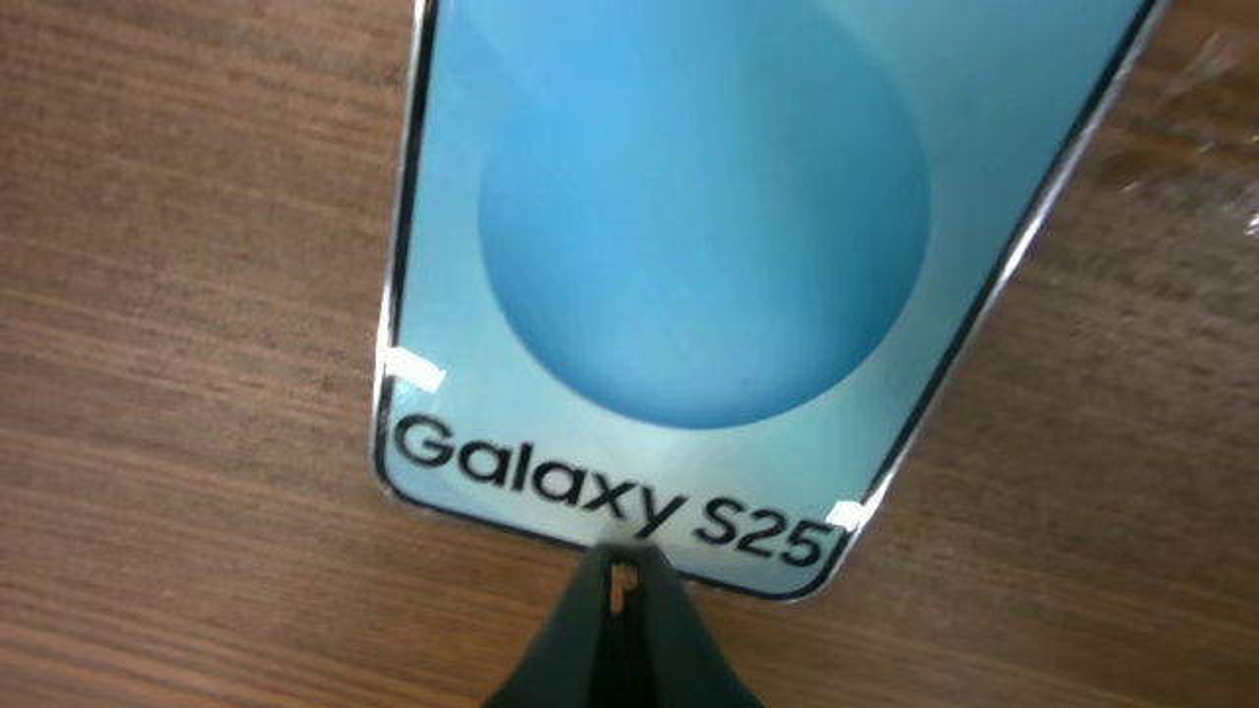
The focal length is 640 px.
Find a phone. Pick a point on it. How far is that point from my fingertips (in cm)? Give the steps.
Where the fingertips would meet: pixel (624, 581), depth ≈ 9.5 cm
Phone: pixel (728, 189), depth ≈ 7.0 cm
Ahead = object depth − fingertip depth = 7.0 − 9.5 = -2.5 cm
Right of the fingertips ≈ 1.2 cm
Down from the fingertips ≈ -5.2 cm
Distance = √(ahead² + right² + down²) = √((-2.5)² + 1.2² + (-5.2)²) = 5.9 cm
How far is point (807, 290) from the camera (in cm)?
7.4
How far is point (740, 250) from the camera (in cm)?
7.3
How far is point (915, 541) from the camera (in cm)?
9.8
